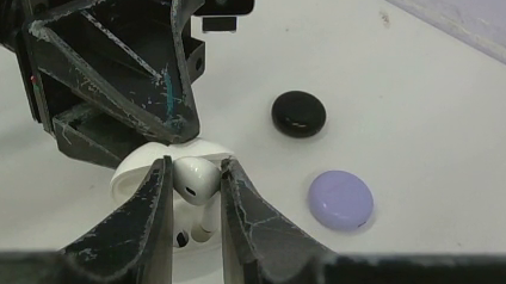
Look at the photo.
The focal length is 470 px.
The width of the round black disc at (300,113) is 0.048 m.
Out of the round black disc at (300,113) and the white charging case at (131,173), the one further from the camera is the round black disc.
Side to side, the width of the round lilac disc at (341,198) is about 0.050 m.
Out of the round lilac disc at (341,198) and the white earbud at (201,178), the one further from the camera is the round lilac disc.
